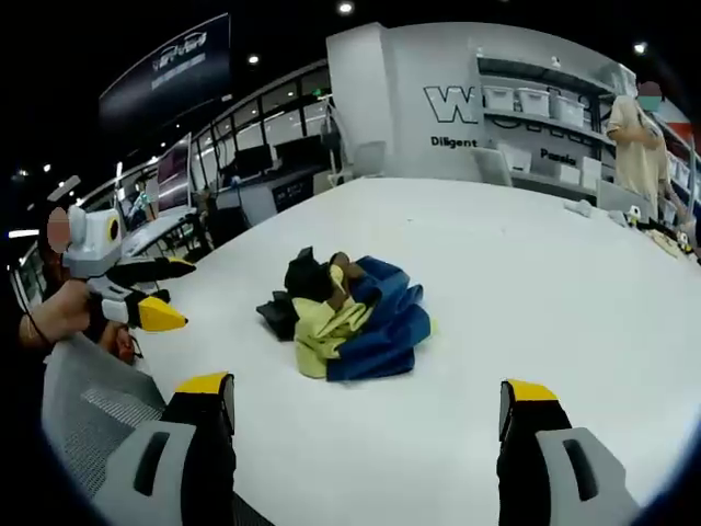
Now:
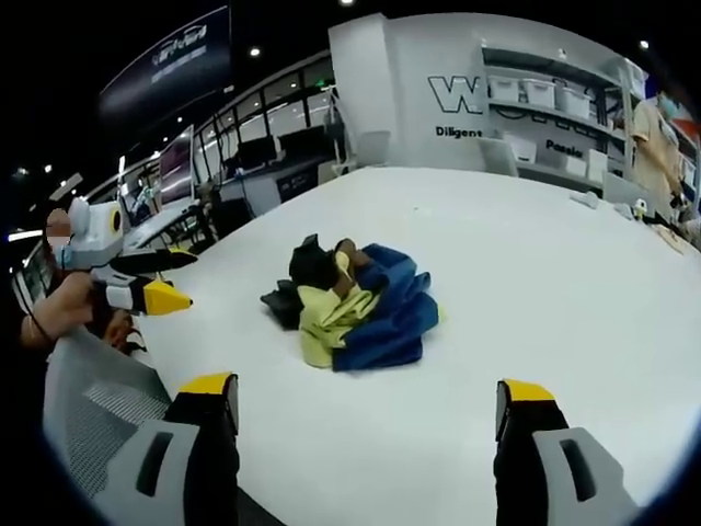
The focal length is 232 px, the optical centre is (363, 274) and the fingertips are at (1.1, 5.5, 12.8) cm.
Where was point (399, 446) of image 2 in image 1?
[393, 454]
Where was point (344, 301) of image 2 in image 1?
[338, 314]
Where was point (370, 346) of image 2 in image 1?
[364, 357]
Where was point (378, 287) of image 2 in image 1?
[371, 300]
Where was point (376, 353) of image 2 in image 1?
[369, 364]
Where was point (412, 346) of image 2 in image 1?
[404, 358]
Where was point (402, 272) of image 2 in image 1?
[395, 285]
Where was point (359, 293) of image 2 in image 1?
[353, 305]
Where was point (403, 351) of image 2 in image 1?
[395, 362]
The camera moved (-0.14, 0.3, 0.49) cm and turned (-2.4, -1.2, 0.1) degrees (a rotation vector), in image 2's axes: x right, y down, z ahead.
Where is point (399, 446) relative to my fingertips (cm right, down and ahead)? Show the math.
Match in image 1: (393, 454)
Lens distortion: too large to triangulate
Estimated depth: about 14.2 cm
Right of the camera: about 2.7 cm
Down from the camera: about 13.3 cm
Offset = (right, down, depth) - fingertips = (2.7, 13.3, 14.2) - (1.1, 5.5, 12.8) = (1.6, 7.8, 1.4) cm
Would closing now pinch that exact spot? no
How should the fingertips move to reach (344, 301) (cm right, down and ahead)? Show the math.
Match in image 1: (338, 314)
Lens distortion: small
Without the rotation = (338, 314) rotated by (2.4, 1.2, -0.1) degrees = (343, 304)
Parallax in y = 304 - 301 = 3 px, too small to triangulate
Estimated depth: about 21.6 cm
Right of the camera = (x - centre x) * depth / focal length = (344 - 363) * 21.6 / 232 = -1.8 cm
Down from the camera = (y - centre y) * depth / focal length = (301 - 274) * 21.6 / 232 = 2.5 cm
Offset = (right, down, depth) - fingertips = (-1.8, 2.5, 21.6) - (1.1, 5.5, 12.8) = (-2.9, -3.0, 8.8) cm
Would closing now pinch that exact spot? no
